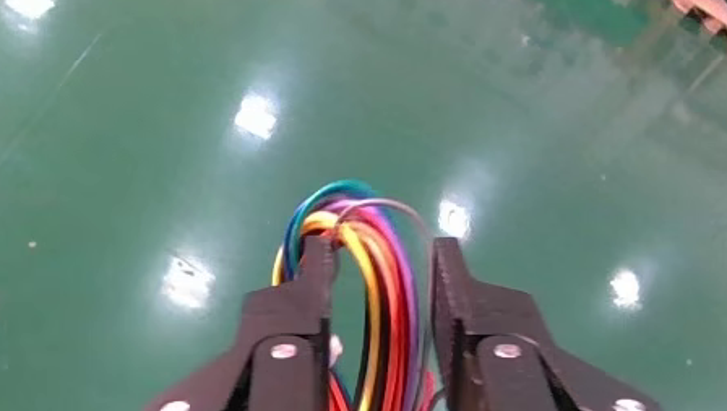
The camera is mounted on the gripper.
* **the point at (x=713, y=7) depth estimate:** 464 cm
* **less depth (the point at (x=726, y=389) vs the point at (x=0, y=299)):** the point at (x=0, y=299)
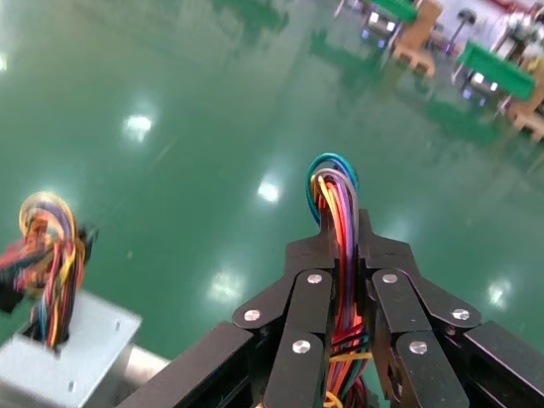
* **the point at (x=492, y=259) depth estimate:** 248 cm
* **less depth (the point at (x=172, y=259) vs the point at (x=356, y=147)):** the point at (x=172, y=259)
